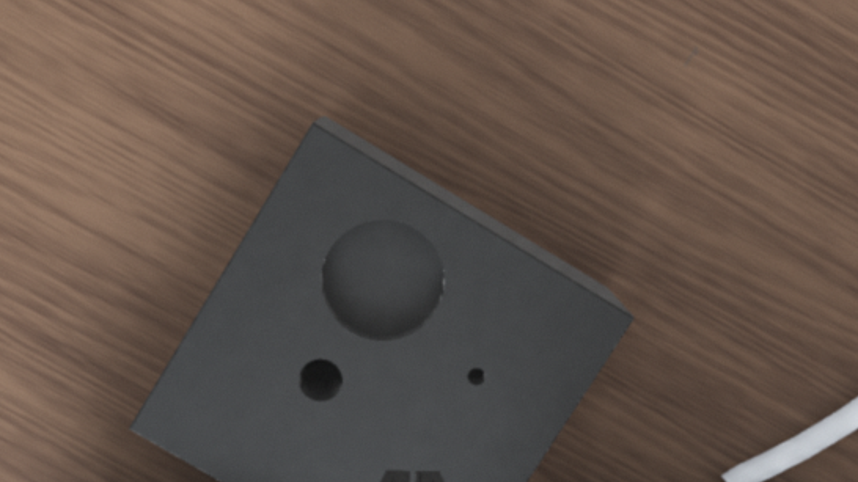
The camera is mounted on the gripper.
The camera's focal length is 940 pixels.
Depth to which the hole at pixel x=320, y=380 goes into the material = 0.5 in
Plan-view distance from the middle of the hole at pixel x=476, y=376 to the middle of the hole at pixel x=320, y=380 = 1.4 in
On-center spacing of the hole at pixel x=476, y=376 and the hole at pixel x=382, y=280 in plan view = 1.2 in
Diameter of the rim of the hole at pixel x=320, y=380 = 0.4 in
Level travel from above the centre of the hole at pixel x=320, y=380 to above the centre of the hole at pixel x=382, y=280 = 1.1 in
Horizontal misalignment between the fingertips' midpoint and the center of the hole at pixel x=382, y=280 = 1.4 in
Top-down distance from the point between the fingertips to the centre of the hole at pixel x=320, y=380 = 0.9 in
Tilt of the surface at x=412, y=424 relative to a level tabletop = 0°
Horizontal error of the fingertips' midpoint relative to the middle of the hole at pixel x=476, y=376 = 0.8 in
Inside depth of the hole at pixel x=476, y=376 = 0.2 in
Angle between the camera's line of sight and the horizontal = 80°
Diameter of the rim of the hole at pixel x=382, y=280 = 1.1 in
